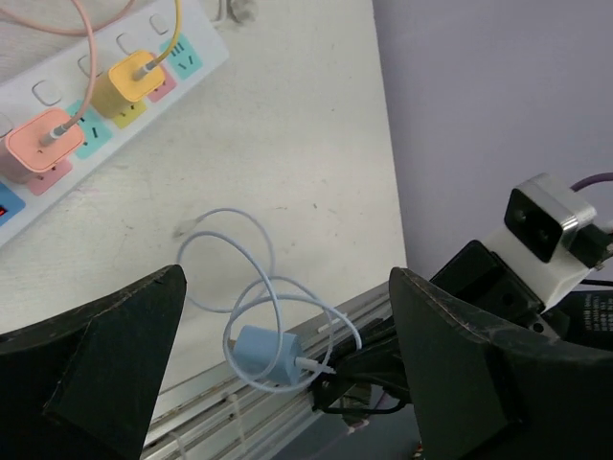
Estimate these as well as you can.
Q1. Lateral offset, tool tip to the yellow plug seen at 118,90?
A1. Left 124 millimeters

Q2. What is the remaining forward travel for the fingers to reach the yellow plug seen at 118,90?
A2. 163 millimeters

Q3. With respect to the gripper, is the white power strip seen at 54,83 located on the left or on the right?
A3. Left

Q4. Tell me how much farther the gripper must advance to line up with the white power strip seen at 54,83.
A4. 171 millimeters

